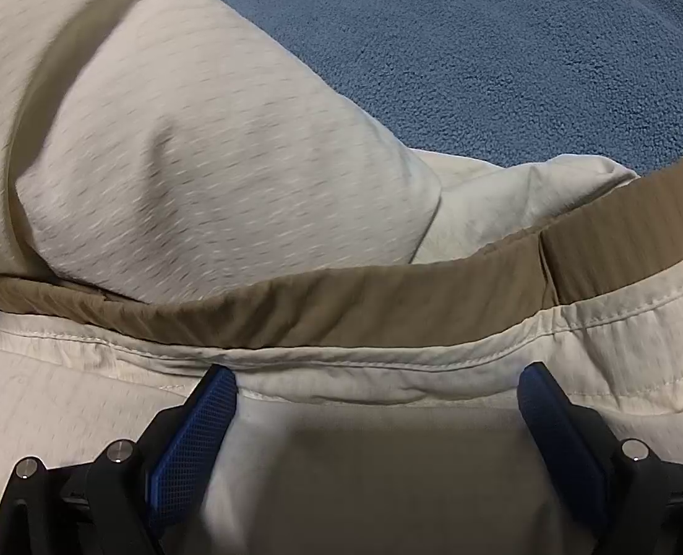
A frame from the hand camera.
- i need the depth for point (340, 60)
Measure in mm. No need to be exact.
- ~174 millimeters
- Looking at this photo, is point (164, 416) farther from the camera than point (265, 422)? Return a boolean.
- false
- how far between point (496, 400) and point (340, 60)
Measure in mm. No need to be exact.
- ~172 millimeters
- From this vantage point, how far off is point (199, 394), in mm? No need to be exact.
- ~93 millimeters
